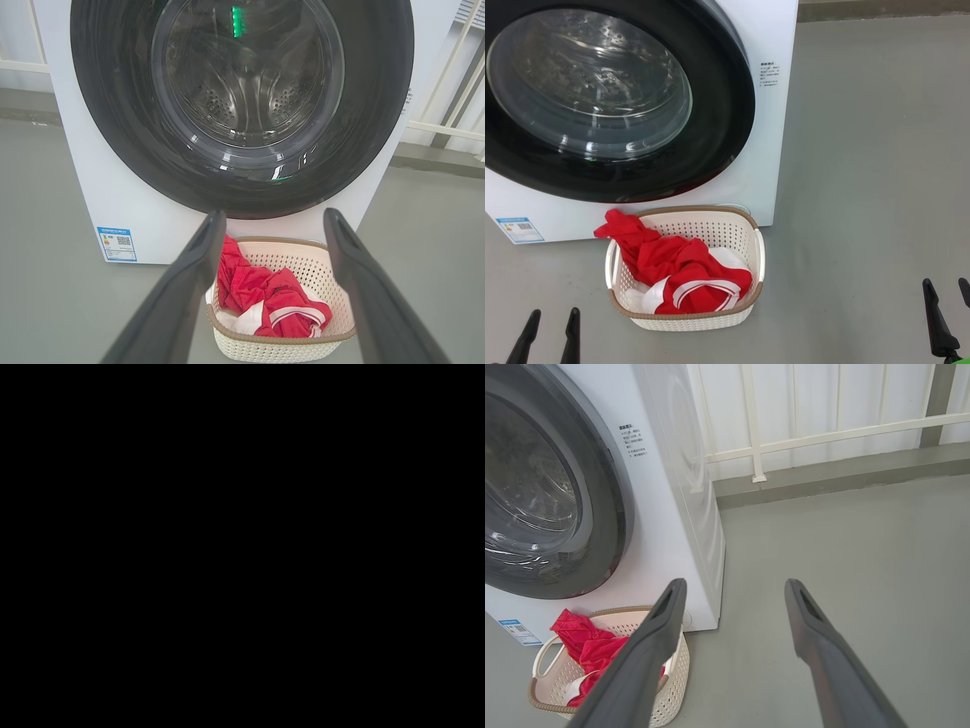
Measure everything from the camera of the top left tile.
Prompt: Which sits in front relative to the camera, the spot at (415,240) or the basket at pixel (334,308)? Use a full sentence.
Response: Comparing how far the spot at (415,240) and the basket at pixel (334,308) are from the camera, the nearer is the basket at pixel (334,308).

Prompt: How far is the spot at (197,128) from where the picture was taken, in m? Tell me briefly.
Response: The depth of the spot at (197,128) is 0.487 m.

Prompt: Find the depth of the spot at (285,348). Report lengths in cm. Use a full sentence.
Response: The spot at (285,348) lies at roughly 39.3 cm from the camera.

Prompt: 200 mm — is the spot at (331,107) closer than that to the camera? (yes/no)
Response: no

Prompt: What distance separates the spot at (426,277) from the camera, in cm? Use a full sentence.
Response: The camera is separated from the spot at (426,277) by 68.5 cm.

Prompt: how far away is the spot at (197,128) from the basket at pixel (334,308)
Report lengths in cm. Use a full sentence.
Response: Between the basket at pixel (334,308) and the spot at (197,128), the distance is 49.8 cm.

